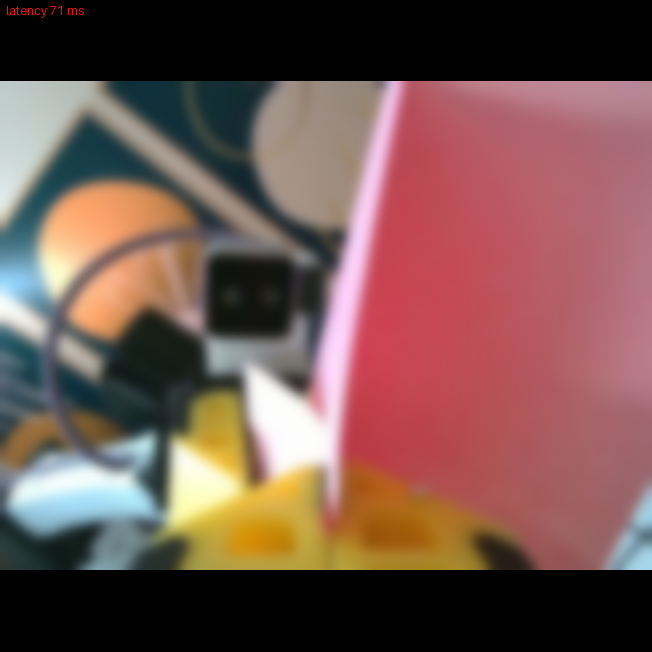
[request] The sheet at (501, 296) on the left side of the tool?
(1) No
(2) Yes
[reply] (1) No
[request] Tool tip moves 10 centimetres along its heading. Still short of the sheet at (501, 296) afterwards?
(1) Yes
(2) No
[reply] (2) No
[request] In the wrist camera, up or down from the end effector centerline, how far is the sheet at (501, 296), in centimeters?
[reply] 1.9 centimetres up.
